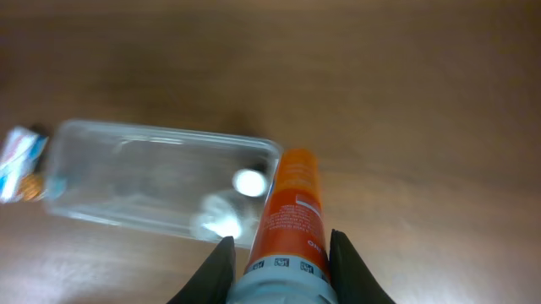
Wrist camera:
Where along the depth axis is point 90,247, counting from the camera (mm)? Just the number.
466
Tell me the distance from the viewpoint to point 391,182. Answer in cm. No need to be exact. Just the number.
40
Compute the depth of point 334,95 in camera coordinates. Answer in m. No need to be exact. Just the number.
0.43
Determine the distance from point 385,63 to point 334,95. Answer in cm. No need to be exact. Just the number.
9
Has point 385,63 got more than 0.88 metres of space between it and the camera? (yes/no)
no
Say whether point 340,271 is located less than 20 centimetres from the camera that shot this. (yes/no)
yes
